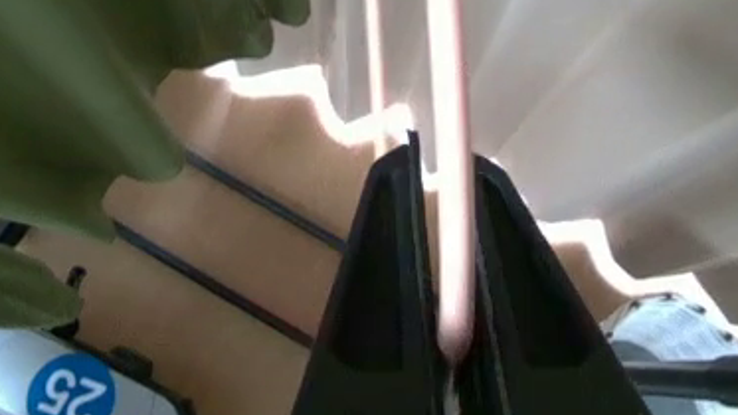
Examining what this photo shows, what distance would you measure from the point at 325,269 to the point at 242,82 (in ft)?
1.107

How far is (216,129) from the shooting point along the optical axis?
3.411 ft

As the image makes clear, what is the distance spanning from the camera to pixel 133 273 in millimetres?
1000

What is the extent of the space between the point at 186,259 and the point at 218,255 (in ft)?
0.161

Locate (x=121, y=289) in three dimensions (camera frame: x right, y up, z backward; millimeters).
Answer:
(-379, -126, -995)

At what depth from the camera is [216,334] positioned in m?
0.998

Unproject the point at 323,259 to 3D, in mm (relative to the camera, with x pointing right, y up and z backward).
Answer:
(-72, -83, -1027)

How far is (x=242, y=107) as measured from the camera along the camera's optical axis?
1.048 metres

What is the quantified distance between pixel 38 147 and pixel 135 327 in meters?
0.556

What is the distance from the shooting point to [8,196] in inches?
18.67

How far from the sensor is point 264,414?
38.82 inches

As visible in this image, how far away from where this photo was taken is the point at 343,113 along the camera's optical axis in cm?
103.8

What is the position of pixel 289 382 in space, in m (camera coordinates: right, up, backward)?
(-0.122, -0.270, -0.997)

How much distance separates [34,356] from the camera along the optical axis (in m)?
0.823

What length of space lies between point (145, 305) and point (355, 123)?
436 millimetres

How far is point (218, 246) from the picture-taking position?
1.017 metres
